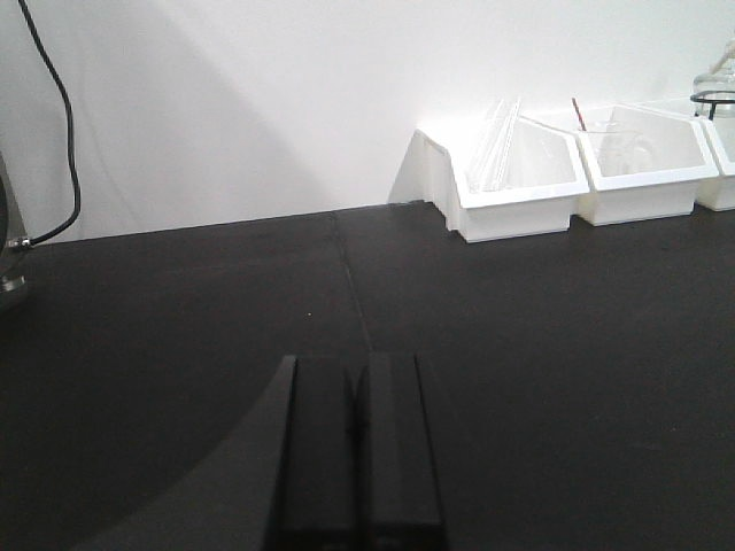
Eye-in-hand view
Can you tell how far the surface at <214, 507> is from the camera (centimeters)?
about 6.9 cm
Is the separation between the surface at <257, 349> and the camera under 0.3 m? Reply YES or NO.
NO
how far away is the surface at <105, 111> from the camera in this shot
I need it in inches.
about 31.0 in
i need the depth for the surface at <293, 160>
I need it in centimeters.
about 84.1 cm
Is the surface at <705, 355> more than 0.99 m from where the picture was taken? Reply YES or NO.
NO
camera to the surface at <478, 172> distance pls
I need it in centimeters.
about 83.9 cm
